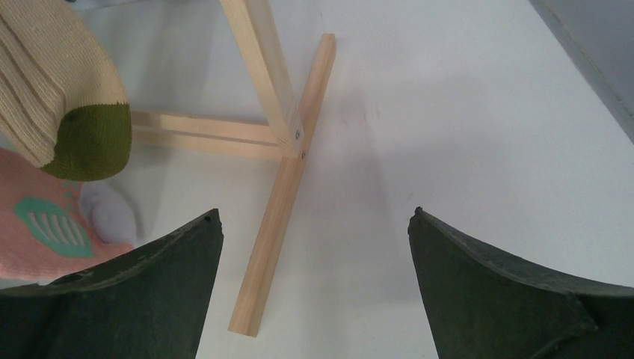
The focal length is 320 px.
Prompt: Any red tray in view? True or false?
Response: False

Prompt: Would the hand remain short of the cream green-toed sock at (66, 90) following a 4.8 centimetres forward move along its axis? True or false?
Response: True

